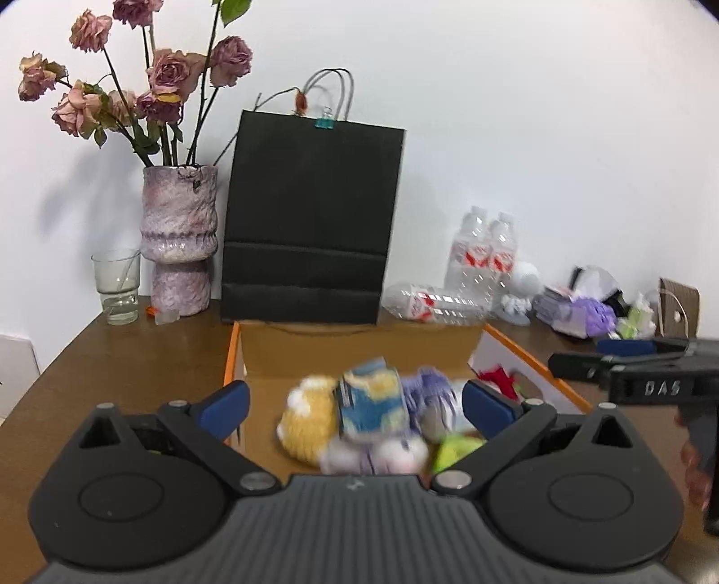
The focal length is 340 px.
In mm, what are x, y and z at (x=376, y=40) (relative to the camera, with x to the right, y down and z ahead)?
(36, -491, 495)

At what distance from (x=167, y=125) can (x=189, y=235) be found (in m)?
0.176

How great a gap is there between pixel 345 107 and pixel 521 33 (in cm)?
47.5

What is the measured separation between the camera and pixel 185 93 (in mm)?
326

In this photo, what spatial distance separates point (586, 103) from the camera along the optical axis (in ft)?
1.976

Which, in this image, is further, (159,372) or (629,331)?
(629,331)

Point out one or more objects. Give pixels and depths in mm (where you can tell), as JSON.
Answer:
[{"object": "glass", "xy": [116, 285]}, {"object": "vase", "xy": [179, 238], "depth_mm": 450}, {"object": "purple cloth", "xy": [429, 389], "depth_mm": 248}, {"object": "yellow plush", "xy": [308, 426], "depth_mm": 241}, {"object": "box", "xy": [359, 347], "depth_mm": 409}]

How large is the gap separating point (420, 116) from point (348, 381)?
1.747 ft

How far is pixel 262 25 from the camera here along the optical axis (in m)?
0.444

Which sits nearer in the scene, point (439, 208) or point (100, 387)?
point (100, 387)

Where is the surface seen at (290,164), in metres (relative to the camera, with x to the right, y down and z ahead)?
(-0.099, -0.200, 0.461)

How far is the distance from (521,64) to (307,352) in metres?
0.743

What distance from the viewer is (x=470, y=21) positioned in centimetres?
49.8

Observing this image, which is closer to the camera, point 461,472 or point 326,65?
point 461,472

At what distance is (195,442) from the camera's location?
0.234ft

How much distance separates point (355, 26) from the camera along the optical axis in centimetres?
47.7

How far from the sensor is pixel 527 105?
23.17 inches

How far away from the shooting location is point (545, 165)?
64.9 centimetres
